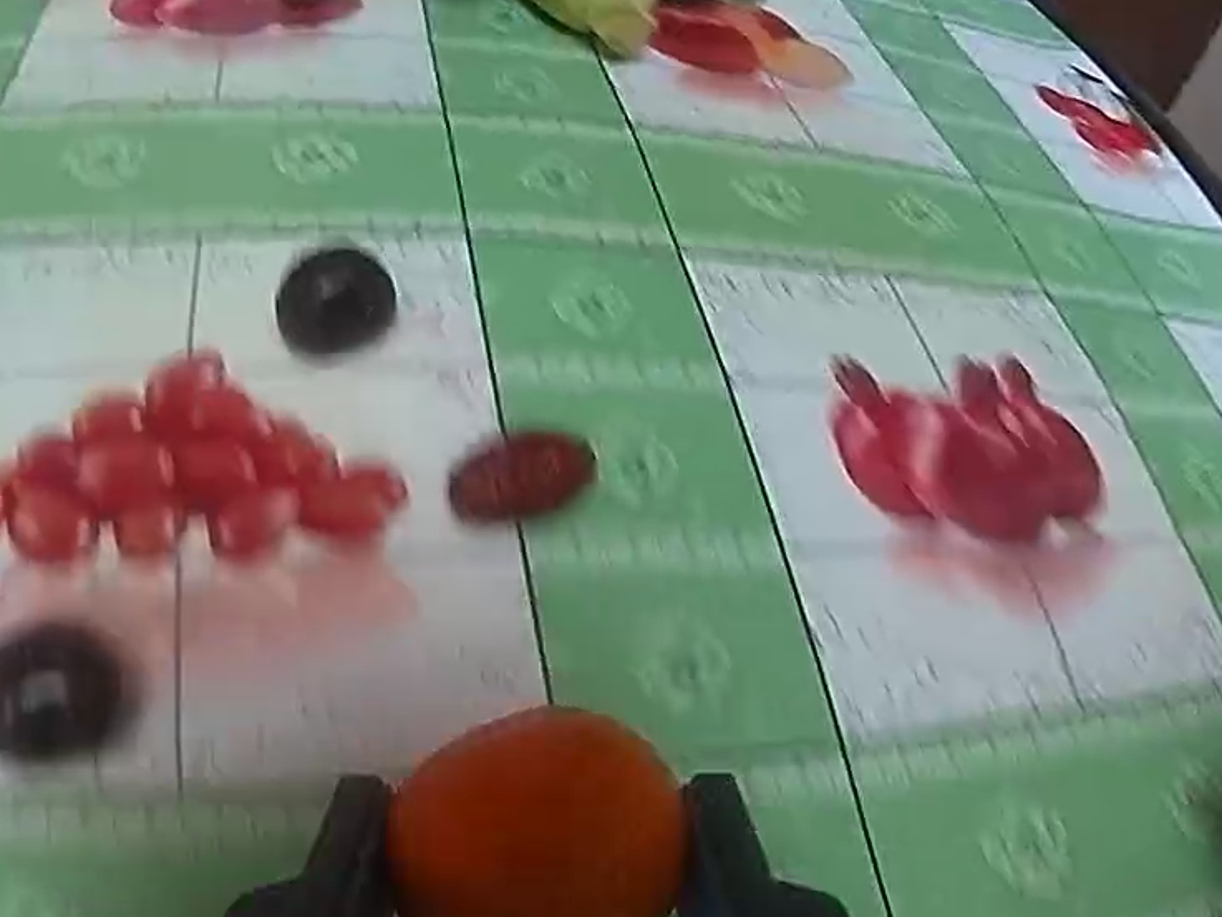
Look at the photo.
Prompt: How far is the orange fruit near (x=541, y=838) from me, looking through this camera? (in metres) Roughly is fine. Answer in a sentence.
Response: Seen from the camera, the orange fruit near (x=541, y=838) lies at a depth of 0.10 metres.

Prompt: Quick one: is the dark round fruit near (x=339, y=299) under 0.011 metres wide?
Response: No.

